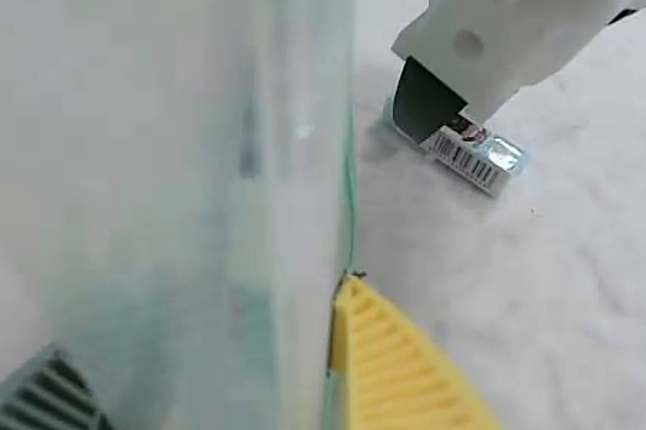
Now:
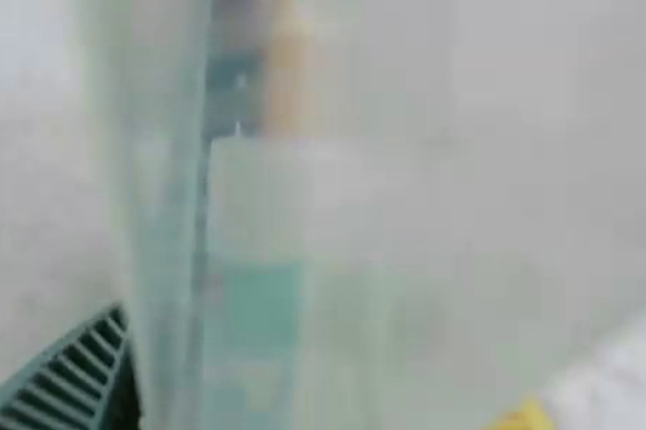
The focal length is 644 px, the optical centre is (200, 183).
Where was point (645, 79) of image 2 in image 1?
out of view
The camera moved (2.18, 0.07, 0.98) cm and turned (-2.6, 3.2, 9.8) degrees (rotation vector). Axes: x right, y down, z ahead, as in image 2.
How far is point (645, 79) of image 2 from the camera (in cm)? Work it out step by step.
Same point in image 1: out of view, so can't triangulate
Depth by eye ≈ 24.3 cm
